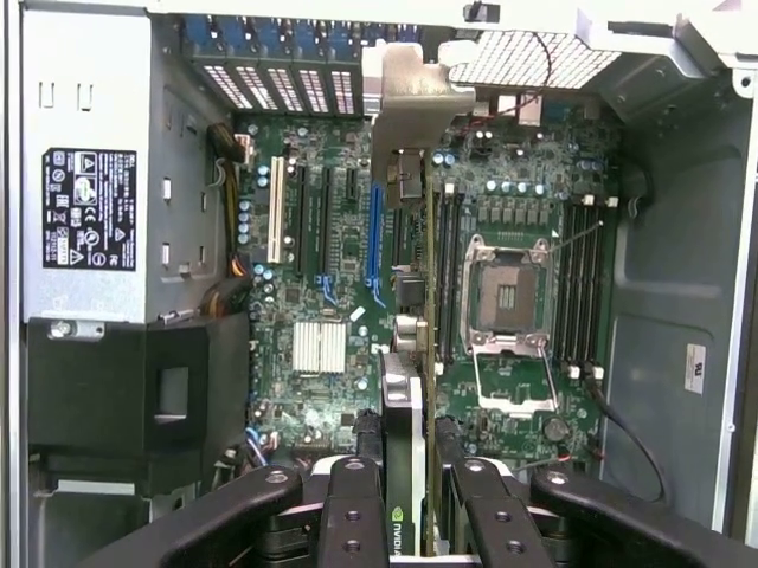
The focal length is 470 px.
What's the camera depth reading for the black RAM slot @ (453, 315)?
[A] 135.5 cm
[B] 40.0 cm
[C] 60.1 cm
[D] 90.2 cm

[B] 40.0 cm

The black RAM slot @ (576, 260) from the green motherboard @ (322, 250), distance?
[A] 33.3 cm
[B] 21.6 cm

[B] 21.6 cm

